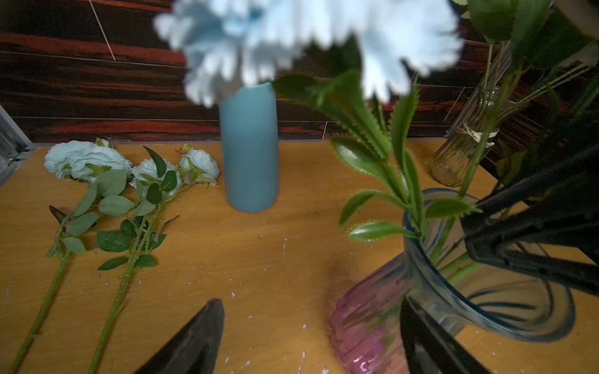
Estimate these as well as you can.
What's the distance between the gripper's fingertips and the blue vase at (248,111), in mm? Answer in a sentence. The straight-line distance between the gripper tips and the blue vase at (248,111) is 241 mm.
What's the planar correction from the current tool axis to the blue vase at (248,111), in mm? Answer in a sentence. The sideways and vertical offset from the gripper's axis to the blue vase at (248,111) is 75 mm left and 50 mm up.
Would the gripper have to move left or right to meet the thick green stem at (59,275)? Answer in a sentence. To bring the tool in line with the thick green stem at (59,275), nudge it left.
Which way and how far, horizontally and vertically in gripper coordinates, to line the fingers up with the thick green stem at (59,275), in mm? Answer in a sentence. The alignment correction needed for the thick green stem at (59,275) in the gripper frame is 319 mm left and 127 mm down.
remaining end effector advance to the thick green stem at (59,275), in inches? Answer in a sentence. In the pointing direction, the distance still to close between the jaws and the thick green stem at (59,275) is 5.2 in.
